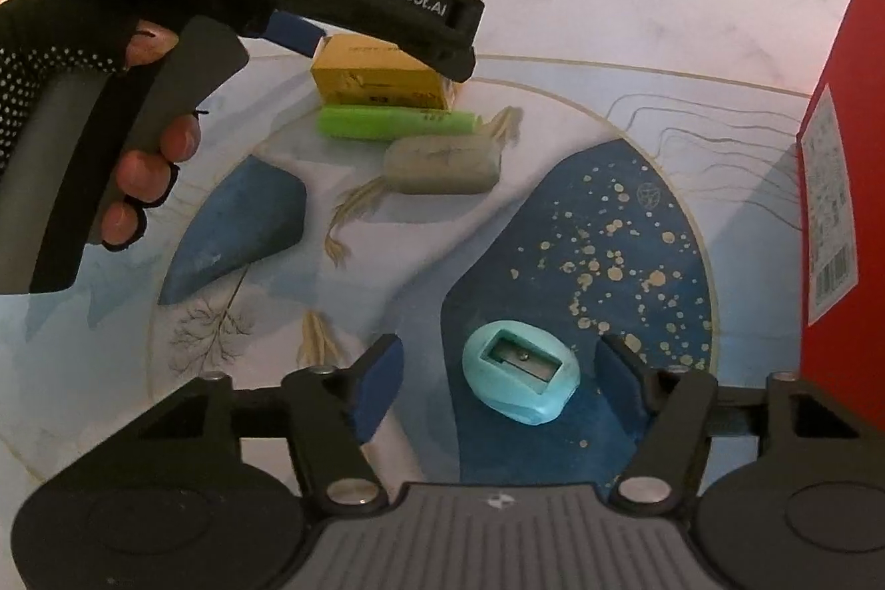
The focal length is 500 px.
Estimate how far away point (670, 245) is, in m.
0.19
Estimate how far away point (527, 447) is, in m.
0.15
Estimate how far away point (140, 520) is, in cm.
4.0
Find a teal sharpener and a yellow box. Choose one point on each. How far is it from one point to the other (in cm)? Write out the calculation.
Teal sharpener: at (521, 371), depth ≈ 14.9 cm
Yellow box: at (354, 68), depth ≈ 22.3 cm
Difference in the image plane ≈ 14.2 cm
Depth difference = 22.3 − 14.9 = 7.4 cm
Total distance = √(difference in the image plane² + depth difference²) = √(14.2² + 7.4²) = 16.0 cm
